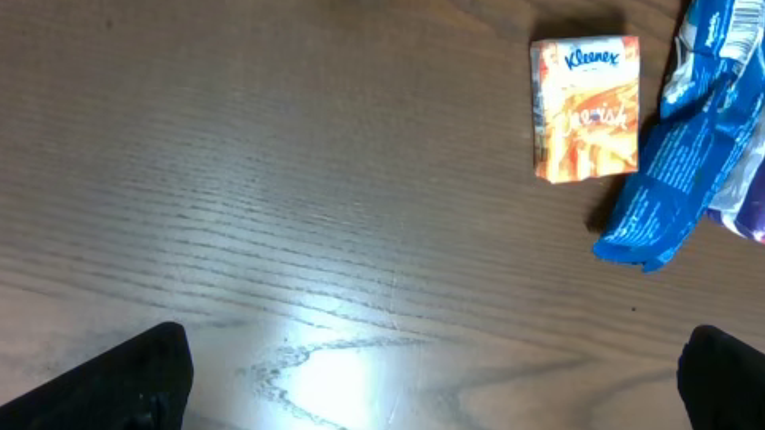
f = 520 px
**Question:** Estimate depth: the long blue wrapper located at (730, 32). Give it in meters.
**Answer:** The camera is 0.268m from the long blue wrapper located at (730, 32).

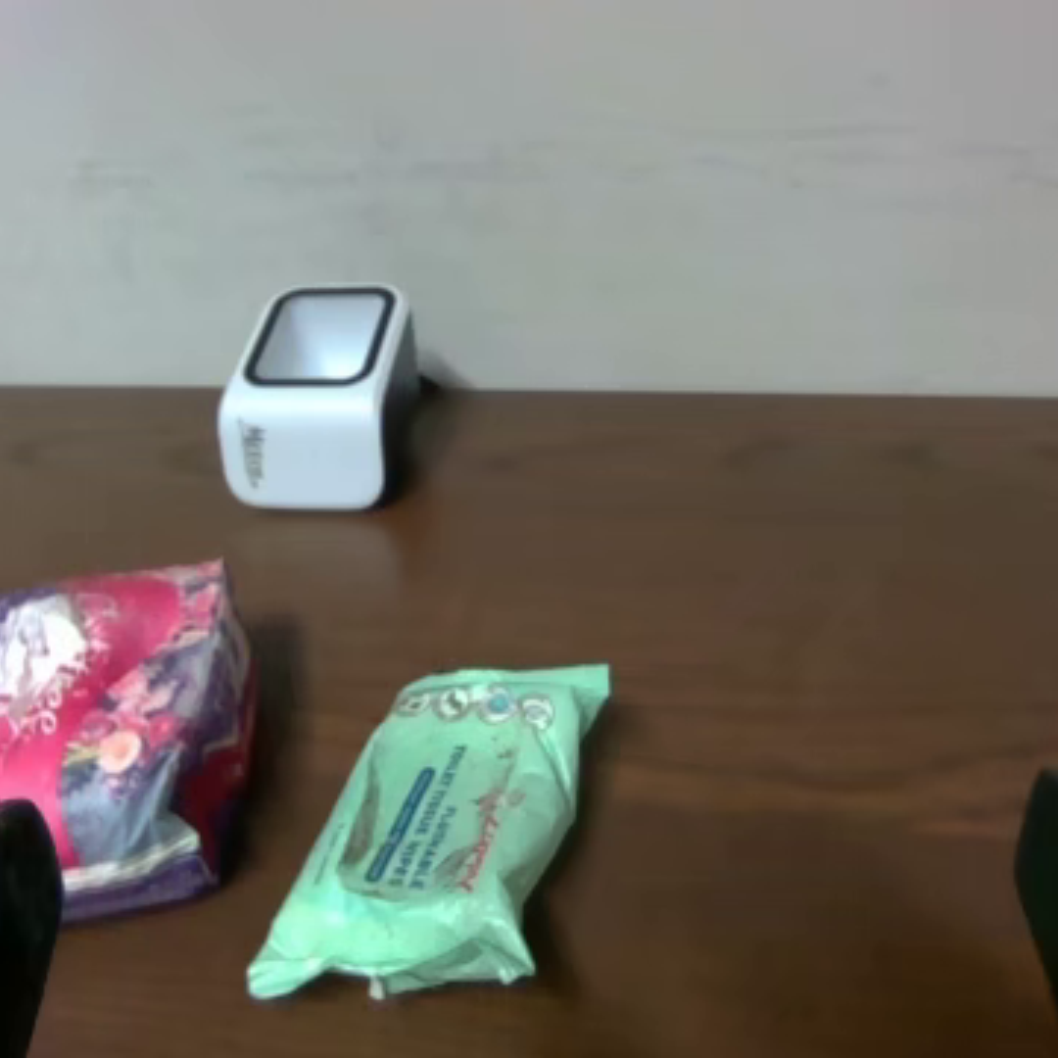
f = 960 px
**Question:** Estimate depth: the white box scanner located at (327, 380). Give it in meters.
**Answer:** The camera is 0.482m from the white box scanner located at (327, 380).

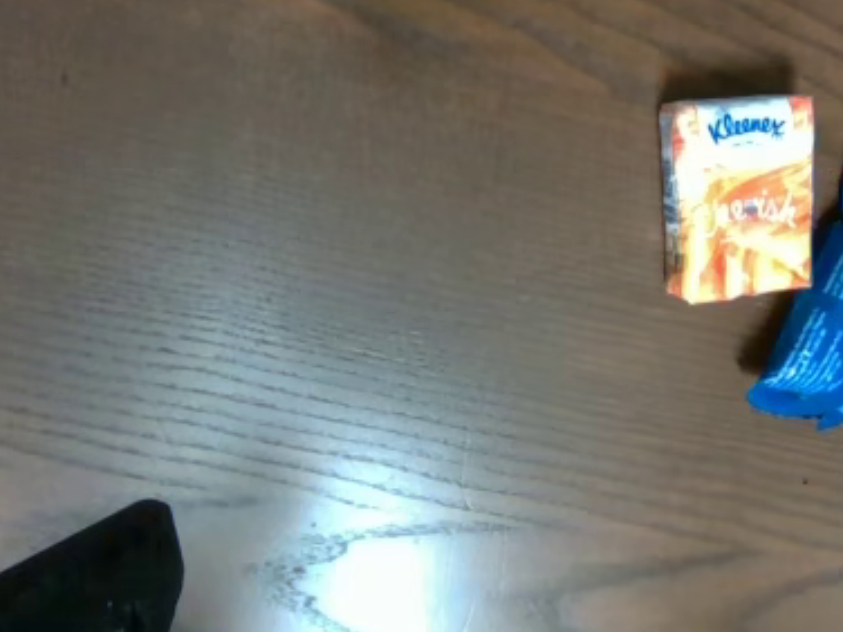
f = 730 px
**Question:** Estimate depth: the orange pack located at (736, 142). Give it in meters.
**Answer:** The camera is 0.259m from the orange pack located at (736, 142).

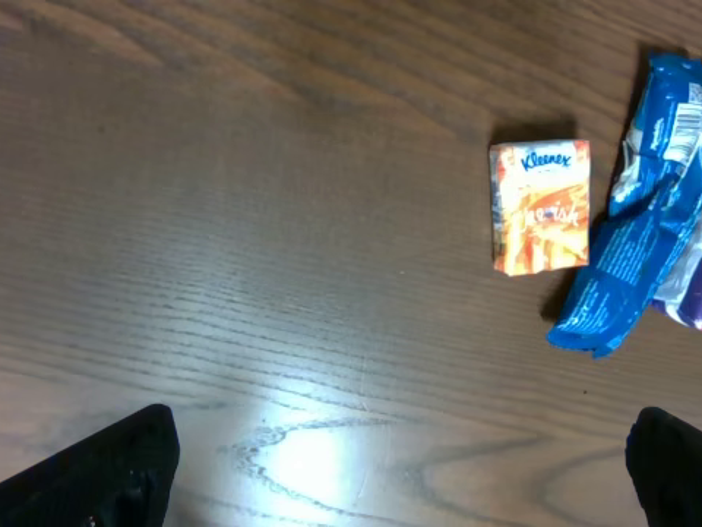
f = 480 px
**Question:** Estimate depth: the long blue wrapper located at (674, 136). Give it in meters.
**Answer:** The camera is 0.268m from the long blue wrapper located at (674, 136).

